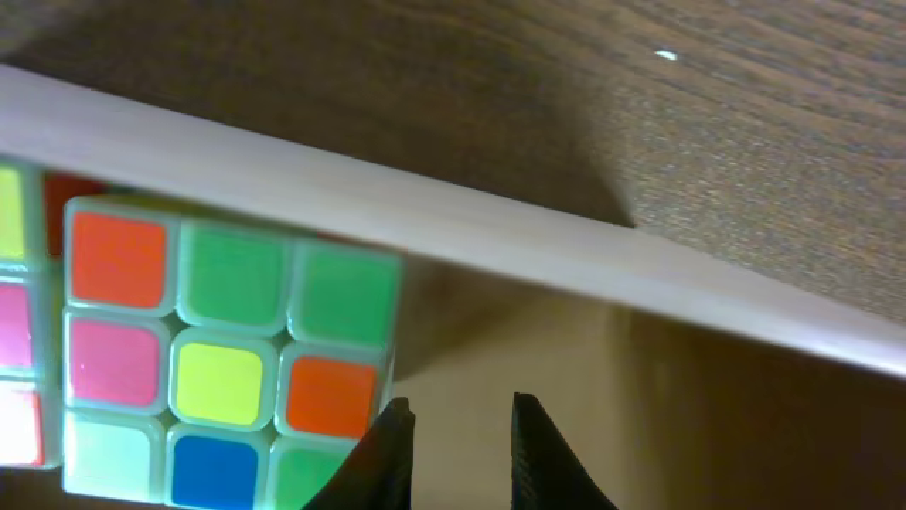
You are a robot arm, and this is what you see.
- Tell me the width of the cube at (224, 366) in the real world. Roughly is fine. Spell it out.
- Two centimetres
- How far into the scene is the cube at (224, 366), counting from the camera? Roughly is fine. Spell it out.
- Ten centimetres
